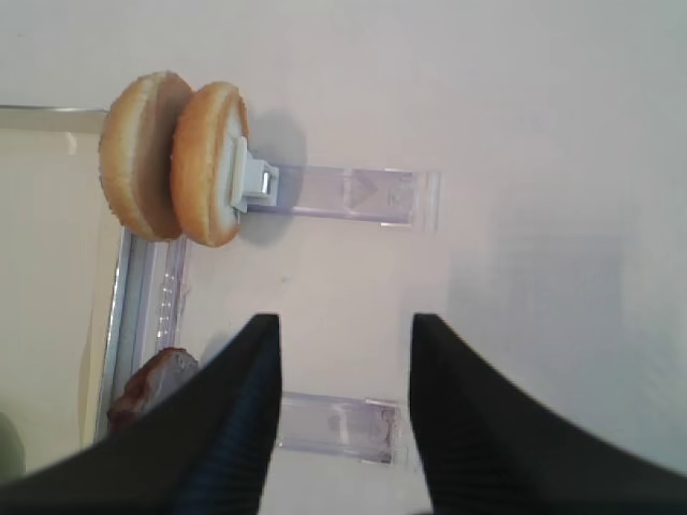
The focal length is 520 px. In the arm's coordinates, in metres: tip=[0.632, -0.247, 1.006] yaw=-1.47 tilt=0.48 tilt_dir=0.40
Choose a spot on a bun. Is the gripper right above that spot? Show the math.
Bun: pixel (136, 138)
Going straight down, the gripper lands at: (393, 305)
Offset right in the picture ~ -0.119 m
Offset up in the picture ~ 0.084 m
Picture right, in the arm's axes = (cos(yaw), sin(yaw)) = (cos(-1.47), sin(-1.47)) = (0.101, -0.995)
Picture up, in the arm's axes = (-sin(yaw), cos(yaw)) = (0.995, 0.101)
Move = offset right * picture right + offset up * picture up = -0.119 * (0.101, -0.995) + 0.084 * (0.995, 0.101) = (0.072, 0.127) m
Goal = tip + move = (0.632, -0.247) + (0.072, 0.127) = (0.704, -0.120) m
Distance to move = sqrt(0.072**2 + 0.127**2) = 0.146 m
Lined up (within 0.02 m)? 0.146 >= 0.02, so no
